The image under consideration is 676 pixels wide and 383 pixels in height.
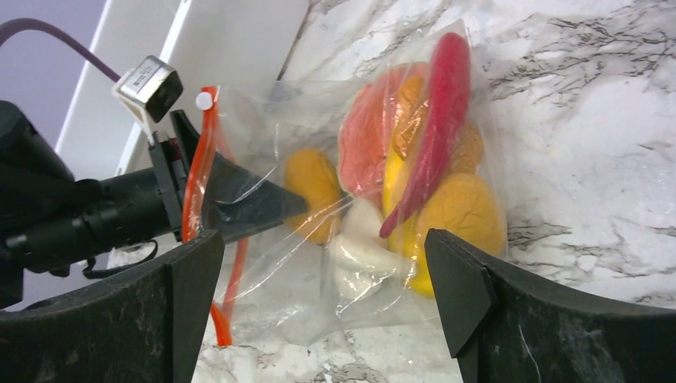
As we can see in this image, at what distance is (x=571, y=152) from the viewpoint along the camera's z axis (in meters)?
0.23

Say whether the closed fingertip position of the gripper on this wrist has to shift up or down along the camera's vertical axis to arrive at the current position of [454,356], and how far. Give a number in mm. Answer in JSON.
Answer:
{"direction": "down", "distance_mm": 37}

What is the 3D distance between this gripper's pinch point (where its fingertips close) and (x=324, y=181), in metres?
0.15

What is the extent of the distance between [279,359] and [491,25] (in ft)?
1.22

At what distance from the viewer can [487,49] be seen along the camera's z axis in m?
0.28

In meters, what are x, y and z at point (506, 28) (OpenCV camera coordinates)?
(0.132, -0.131, 0.272)

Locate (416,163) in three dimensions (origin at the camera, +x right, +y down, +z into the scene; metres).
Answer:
(0.048, -0.020, 0.221)

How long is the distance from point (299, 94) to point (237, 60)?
8.2 cm

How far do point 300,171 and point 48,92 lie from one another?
706 mm

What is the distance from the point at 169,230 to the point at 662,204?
33.1 cm

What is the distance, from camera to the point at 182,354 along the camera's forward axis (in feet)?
0.35

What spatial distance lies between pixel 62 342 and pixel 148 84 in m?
0.26

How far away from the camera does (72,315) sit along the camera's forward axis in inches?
2.52

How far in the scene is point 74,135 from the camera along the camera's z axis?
0.54 meters

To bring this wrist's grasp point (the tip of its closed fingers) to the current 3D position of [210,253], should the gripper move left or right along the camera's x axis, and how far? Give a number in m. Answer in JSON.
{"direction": "left", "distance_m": 0.043}

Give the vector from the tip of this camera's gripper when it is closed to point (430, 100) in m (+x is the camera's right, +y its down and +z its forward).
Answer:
(0.067, -0.080, 0.080)

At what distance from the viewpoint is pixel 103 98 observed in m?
0.56

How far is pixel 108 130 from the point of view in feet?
1.89

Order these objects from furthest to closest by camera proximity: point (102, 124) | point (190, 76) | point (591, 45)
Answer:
point (102, 124) → point (190, 76) → point (591, 45)

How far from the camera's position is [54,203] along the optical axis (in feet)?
0.76

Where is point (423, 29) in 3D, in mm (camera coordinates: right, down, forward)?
(78, -154, 322)

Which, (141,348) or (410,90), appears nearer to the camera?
(141,348)

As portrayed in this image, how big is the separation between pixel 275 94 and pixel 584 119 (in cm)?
33.8

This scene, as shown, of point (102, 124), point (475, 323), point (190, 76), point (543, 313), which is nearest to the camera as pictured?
point (543, 313)

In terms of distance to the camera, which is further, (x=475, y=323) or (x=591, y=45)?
(x=591, y=45)

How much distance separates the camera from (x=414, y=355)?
27.0cm

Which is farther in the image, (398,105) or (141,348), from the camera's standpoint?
(398,105)
